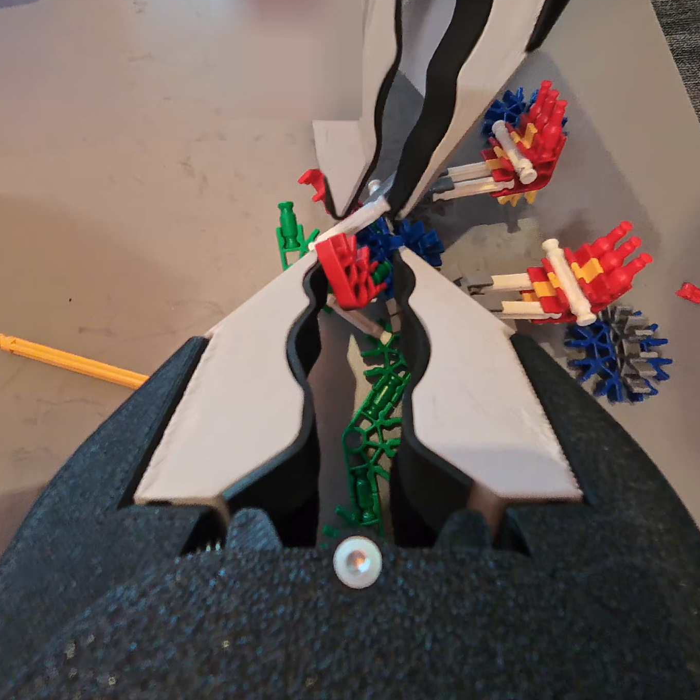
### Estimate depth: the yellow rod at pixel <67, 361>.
17.1 cm

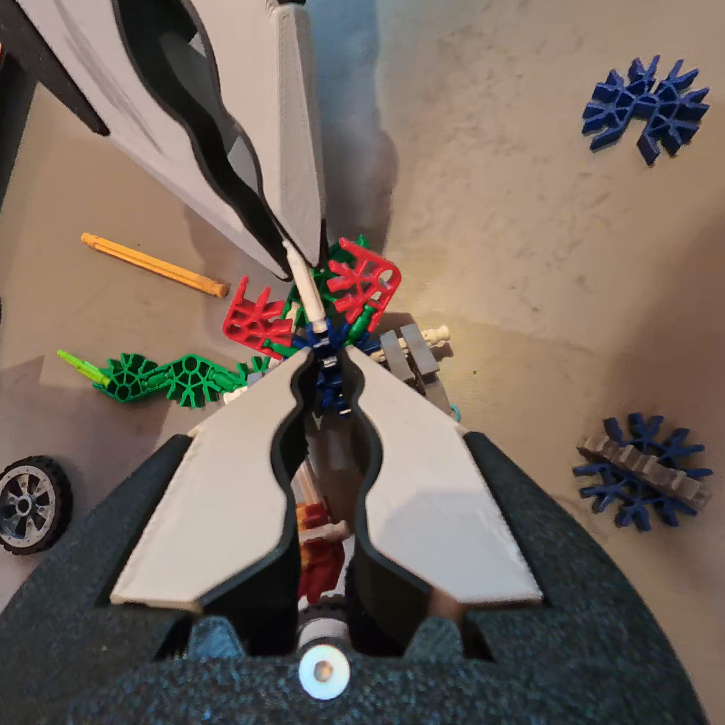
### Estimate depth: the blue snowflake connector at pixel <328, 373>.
14.5 cm

